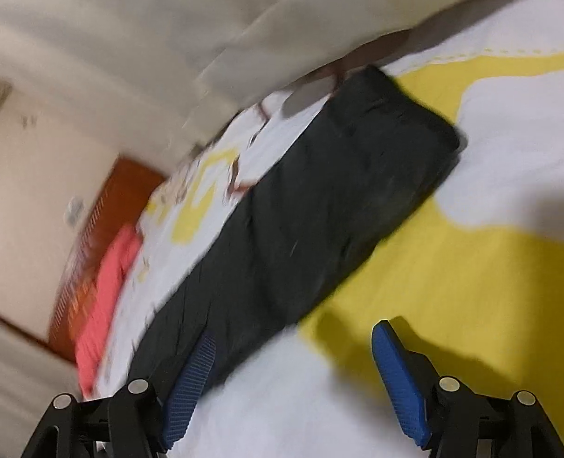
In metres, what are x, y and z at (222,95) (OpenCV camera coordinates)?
(-0.068, -0.152, 0.297)

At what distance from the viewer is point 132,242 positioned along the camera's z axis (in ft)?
3.993

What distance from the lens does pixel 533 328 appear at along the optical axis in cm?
6.2

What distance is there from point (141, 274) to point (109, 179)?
41.61 inches

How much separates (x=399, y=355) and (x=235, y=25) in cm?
28.0

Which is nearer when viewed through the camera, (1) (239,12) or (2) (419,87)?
(2) (419,87)

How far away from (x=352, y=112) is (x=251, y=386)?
7.48 inches

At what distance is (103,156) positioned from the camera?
1.537 m

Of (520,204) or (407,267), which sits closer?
(520,204)

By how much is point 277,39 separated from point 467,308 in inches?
9.81

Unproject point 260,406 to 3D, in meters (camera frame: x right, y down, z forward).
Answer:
(-0.014, 0.106, 0.149)

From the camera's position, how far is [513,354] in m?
0.064

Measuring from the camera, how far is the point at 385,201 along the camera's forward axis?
0.129m

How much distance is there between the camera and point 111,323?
1069 millimetres

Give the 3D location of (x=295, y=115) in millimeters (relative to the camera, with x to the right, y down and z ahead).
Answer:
(15, -132, 317)

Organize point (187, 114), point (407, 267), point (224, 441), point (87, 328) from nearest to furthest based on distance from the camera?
point (407, 267) → point (224, 441) → point (187, 114) → point (87, 328)

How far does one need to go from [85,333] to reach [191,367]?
1.476 metres

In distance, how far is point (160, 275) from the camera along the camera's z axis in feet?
1.822

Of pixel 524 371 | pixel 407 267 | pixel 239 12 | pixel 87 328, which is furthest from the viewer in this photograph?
pixel 87 328

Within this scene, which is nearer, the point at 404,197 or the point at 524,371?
the point at 524,371

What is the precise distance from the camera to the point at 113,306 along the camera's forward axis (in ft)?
3.595

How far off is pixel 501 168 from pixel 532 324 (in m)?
0.067

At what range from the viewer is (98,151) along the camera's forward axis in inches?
59.74
